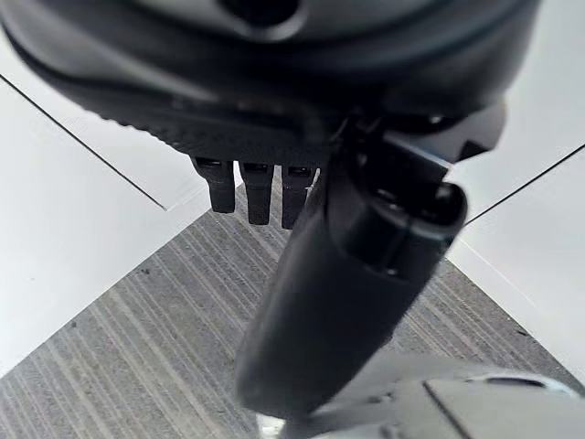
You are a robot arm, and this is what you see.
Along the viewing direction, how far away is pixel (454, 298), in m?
The camera is 0.649 metres from pixel (454, 298).
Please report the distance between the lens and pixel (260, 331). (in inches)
Pixel (260, 331) sits about 2.7 inches away.
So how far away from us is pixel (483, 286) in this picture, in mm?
The camera is 636 millimetres from pixel (483, 286).
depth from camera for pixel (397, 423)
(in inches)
The camera is 3.0 inches from pixel (397, 423).
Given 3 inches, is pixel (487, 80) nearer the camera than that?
yes
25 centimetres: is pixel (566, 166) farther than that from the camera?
yes
